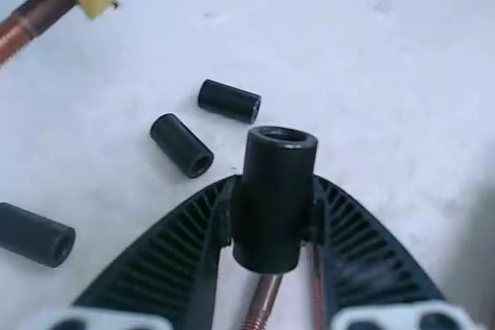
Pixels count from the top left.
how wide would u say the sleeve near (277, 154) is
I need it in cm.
2.3 centimeters.
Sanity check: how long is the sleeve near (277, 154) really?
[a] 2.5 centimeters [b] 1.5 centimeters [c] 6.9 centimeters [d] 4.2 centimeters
d
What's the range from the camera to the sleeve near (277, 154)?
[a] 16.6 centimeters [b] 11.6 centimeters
b
